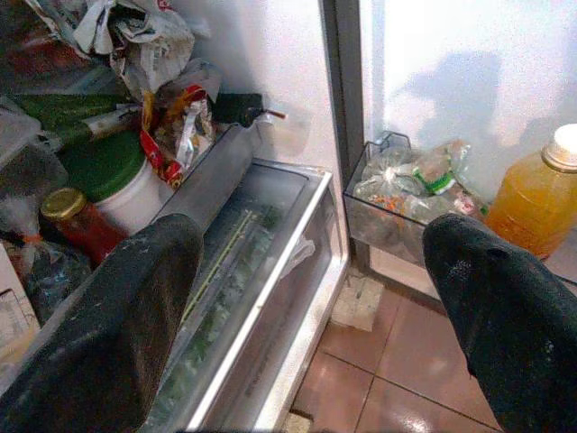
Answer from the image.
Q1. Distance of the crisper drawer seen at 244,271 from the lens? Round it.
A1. 21 inches

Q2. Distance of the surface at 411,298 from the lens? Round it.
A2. 33 inches

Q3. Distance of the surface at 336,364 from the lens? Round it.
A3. 31 inches

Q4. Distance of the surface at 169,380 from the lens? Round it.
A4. 18 inches

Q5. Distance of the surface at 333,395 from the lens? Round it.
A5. 30 inches

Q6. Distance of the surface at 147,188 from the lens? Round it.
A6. 17 inches

